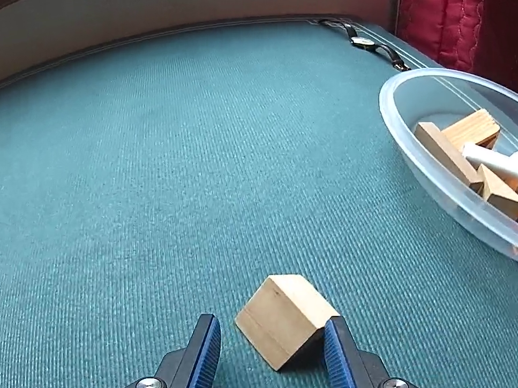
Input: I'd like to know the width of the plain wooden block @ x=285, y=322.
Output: around 1.4 in
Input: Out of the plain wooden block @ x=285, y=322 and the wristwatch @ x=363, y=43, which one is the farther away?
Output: the wristwatch
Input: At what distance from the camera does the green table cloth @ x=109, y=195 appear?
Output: around 7.4 in
